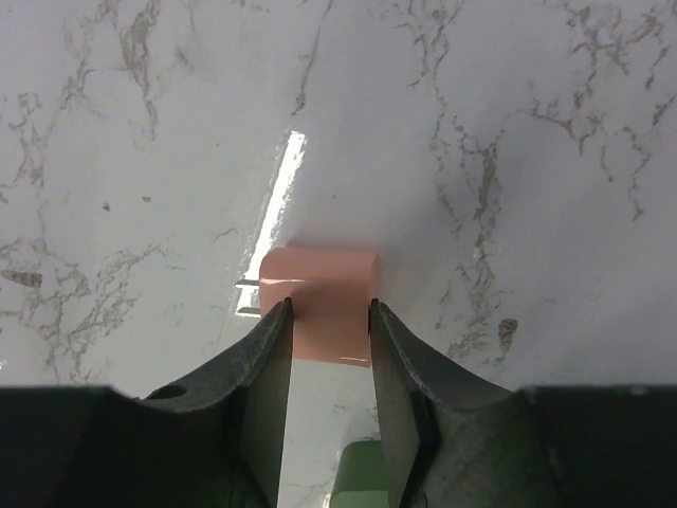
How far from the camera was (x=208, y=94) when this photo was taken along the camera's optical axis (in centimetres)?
16.6

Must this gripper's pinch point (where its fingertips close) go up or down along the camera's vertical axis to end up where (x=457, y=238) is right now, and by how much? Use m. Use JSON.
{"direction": "up", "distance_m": 0.027}

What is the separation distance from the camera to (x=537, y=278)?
0.156 metres

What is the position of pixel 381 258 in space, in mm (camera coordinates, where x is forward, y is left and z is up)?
(168, -18, -2)

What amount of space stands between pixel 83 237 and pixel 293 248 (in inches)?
4.39

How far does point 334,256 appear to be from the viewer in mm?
156

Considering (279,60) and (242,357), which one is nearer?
(242,357)

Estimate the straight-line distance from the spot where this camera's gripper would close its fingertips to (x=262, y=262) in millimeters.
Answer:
32

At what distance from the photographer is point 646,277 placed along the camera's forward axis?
0.147m

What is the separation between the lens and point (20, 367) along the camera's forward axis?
9.25 inches

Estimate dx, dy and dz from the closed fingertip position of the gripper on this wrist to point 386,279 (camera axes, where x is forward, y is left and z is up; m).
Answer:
(0.021, -0.022, 0.011)

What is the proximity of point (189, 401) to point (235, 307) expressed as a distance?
12.6 centimetres

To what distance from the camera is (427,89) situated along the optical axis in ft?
0.482

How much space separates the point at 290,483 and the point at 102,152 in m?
0.184

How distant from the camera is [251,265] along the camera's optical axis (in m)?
0.182

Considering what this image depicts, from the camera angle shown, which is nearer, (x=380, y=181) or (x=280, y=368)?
(x=280, y=368)

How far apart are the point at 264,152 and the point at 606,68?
0.123 m

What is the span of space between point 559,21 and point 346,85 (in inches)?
2.85

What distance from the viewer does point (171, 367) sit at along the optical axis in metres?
0.209

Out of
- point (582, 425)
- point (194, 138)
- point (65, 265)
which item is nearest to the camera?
point (582, 425)

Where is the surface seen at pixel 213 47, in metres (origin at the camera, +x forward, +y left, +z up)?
(0.160, 0.048, 0.081)

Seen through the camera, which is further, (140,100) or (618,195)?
(140,100)

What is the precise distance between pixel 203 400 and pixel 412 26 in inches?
5.37

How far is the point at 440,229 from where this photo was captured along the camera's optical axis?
0.522 ft

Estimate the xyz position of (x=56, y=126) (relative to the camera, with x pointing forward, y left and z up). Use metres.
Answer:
(0.186, 0.127, 0.058)

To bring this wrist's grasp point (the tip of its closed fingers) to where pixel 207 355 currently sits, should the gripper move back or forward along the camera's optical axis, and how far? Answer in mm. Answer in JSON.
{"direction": "forward", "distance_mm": 52}

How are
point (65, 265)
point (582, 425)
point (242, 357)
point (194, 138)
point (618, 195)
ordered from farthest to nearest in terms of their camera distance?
point (65, 265)
point (194, 138)
point (618, 195)
point (242, 357)
point (582, 425)
